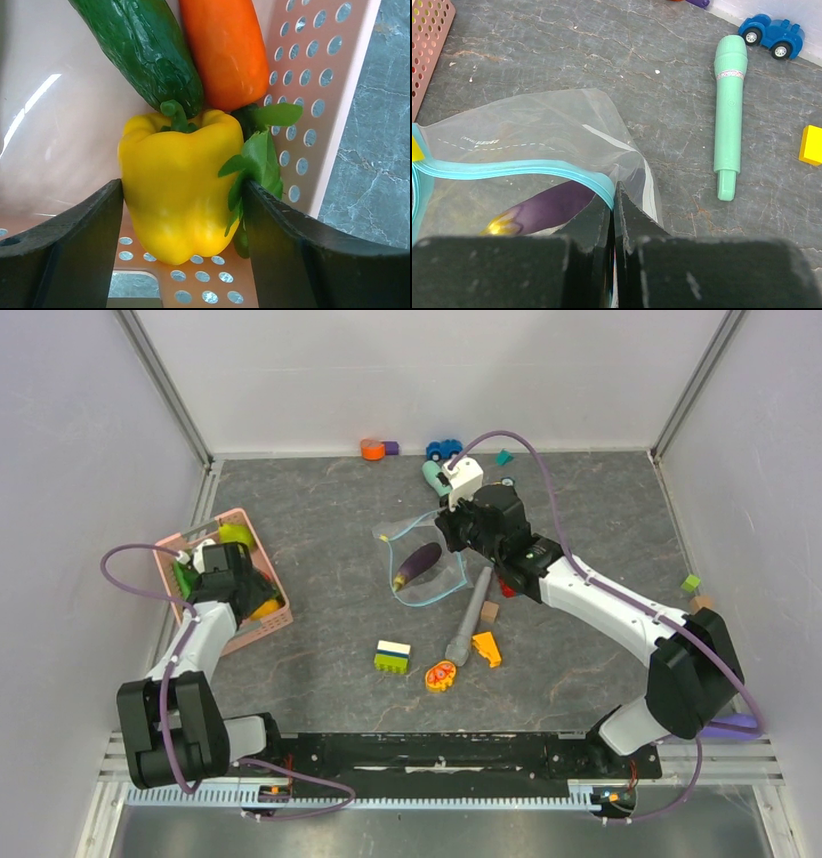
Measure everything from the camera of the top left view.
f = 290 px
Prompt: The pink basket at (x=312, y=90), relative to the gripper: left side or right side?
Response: right

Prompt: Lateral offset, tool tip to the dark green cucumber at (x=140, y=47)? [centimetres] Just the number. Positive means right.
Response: -2.0

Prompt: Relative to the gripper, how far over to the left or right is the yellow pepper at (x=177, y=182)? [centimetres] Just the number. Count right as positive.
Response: -0.3

